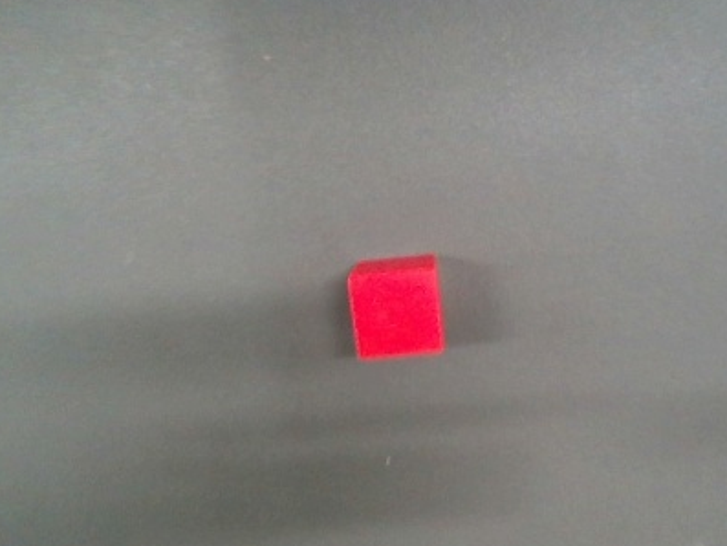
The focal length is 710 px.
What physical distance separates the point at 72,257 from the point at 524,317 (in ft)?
0.67

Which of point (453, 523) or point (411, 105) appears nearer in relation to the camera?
point (411, 105)

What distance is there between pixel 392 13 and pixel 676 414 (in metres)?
0.22

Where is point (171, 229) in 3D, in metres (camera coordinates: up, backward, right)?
(0.018, -0.325, -0.084)

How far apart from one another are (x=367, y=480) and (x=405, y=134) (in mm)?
162

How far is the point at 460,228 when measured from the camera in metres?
0.31

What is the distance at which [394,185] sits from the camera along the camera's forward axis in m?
0.31

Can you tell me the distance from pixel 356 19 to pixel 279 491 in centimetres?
21.7

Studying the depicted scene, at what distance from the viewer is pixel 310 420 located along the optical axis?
13.14 inches

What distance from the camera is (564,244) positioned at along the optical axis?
30.9 cm

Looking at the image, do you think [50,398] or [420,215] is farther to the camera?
[50,398]

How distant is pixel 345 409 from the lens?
1.087ft

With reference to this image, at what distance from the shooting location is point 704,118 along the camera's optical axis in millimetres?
295

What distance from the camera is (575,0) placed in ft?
0.96

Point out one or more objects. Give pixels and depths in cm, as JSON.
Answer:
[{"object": "red cube", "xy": [394, 306], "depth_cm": 28.7}]

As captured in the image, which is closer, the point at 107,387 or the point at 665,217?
the point at 665,217

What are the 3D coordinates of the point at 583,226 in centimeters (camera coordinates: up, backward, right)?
(2.0, -30.7, 9.7)

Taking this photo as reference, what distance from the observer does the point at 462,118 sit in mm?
305
